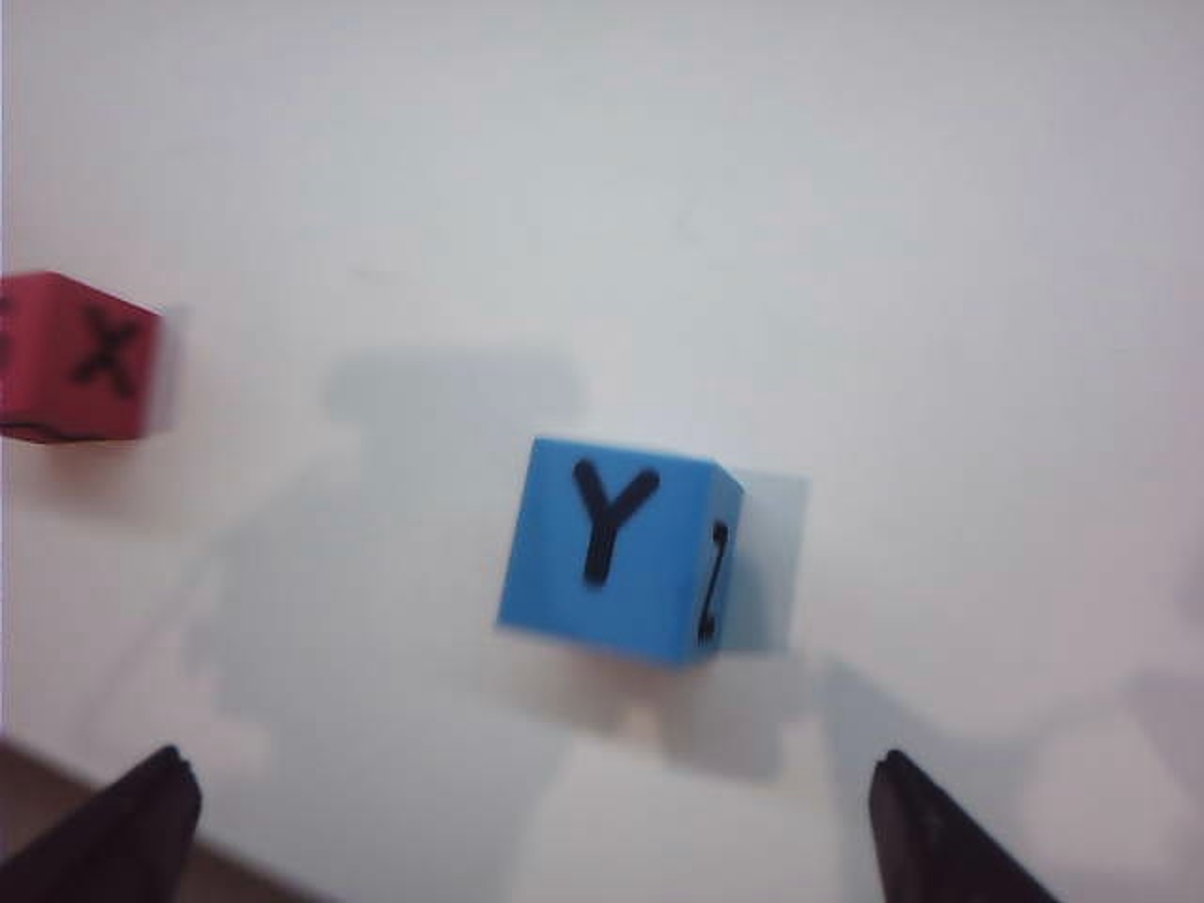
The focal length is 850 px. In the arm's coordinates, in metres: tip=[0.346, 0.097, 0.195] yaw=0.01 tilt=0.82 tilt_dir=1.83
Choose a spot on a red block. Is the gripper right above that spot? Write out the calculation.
Red block: at (76, 356)
Where the gripper would land: (730, 708)
Error right in the picture ≈ -0.230 m
Error up in the picture ≈ 0.115 m
Picture right, in the arm's axes = (cos(yaw), sin(yaw)) = (cos(0.01), sin(0.01)) = (1.000, 0.010)
Picture up, in the arm's axes = (-sin(yaw), cos(yaw)) = (-0.010, 1.000)
Move = error right · picture right + error up · picture up = -0.230 · (1.000, 0.010) + 0.115 · (-0.010, 1.000) = (-0.231, 0.113) m
Goal = tip + move = (0.346, 0.097) + (-0.231, 0.113) = (0.115, 0.210) m
Distance to move = √((-0.231)² + 0.113²) = 0.257 m
Lined up (within 0.02 m)? 0.257 ≥ 0.02, so no
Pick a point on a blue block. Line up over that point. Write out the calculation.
Blue block: at (621, 546)
Where the gripper would land: (730, 708)
Error right in the picture ≈ -0.021 m
Error up in the picture ≈ 0.041 m
Picture right, in the arm's axes = (cos(yaw), sin(yaw)) = (cos(0.01), sin(0.01)) = (1.000, 0.010)
Picture up, in the arm's axes = (-sin(yaw), cos(yaw)) = (-0.010, 1.000)
Move = error right · picture right + error up · picture up = -0.021 · (1.000, 0.010) + 0.041 · (-0.010, 1.000) = (-0.021, 0.041) m
Goal = tip + move = (0.346, 0.097) + (-0.021, 0.041) = (0.325, 0.138) m
Distance to move = √((-0.021)² + 0.041²) = 0.046 m
Lined up already (within 0.02 m)? 0.046 ≥ 0.02, so no
